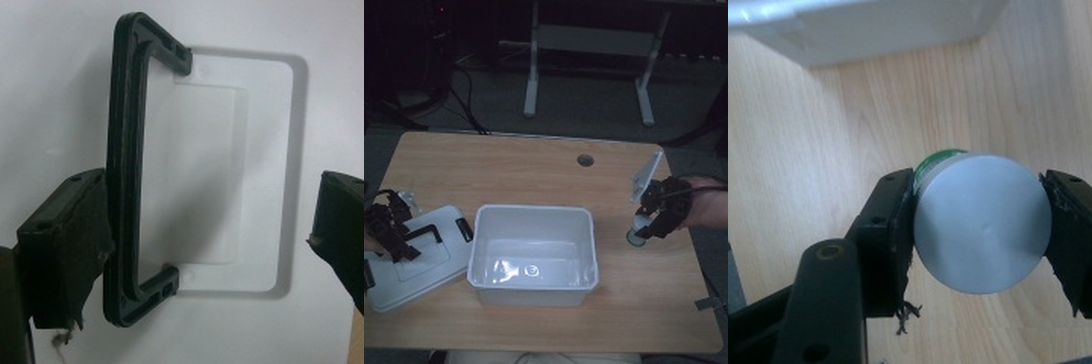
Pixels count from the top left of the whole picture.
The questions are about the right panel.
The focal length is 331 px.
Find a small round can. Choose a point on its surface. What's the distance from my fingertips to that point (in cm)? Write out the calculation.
Where the fingertips would meet: at (972, 200), depth: about 11.2 cm
Small round can: at (979, 223), depth: about 8.9 cm
Forward = object depth - fingertip depth = 8.9 - 11.2 = -2.3 cm
Right of the fingertips: about 0.0 cm
Down from the fingertips: about 0.5 cm
Distance = sqrt(forward^2 + right^2 + down^2) = sqrt((-2.3)^2 + 0.0^2 + 0.5^2) = 2.4 cm
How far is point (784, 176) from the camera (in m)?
0.267
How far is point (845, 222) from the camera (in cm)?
27.5
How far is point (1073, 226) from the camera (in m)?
0.081
